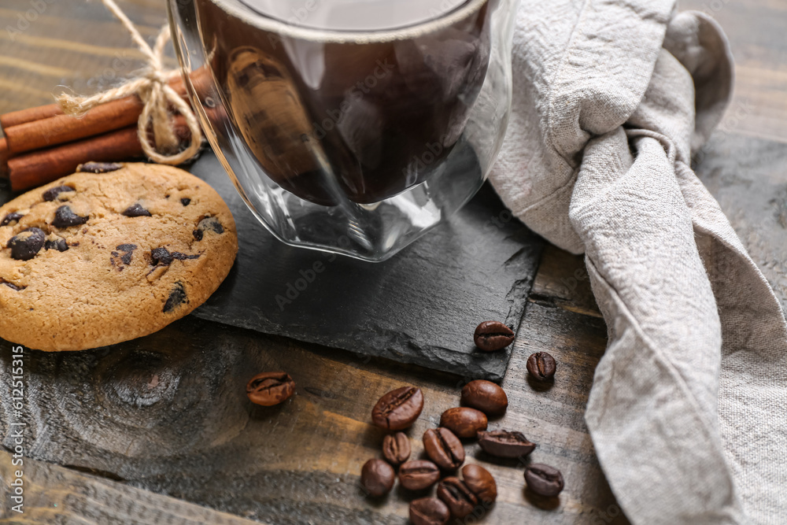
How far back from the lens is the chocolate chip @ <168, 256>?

~22.7 cm

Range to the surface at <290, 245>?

~24.2 cm

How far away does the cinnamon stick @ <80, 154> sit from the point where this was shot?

~25.6 cm

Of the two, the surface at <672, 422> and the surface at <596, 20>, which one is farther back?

the surface at <596, 20>

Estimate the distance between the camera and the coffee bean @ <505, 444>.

~20.1 cm

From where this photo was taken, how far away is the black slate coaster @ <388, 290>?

~23.1 cm

